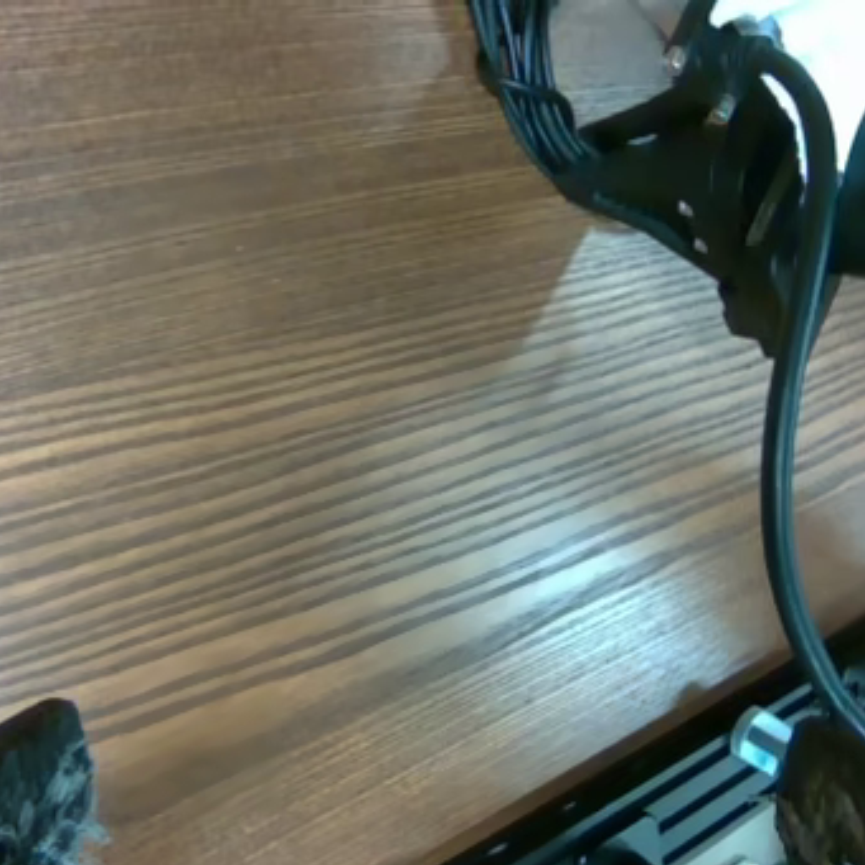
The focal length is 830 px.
Question: how far to the rail at x=648, y=828 from the fingertips
Answer: 12.9 inches

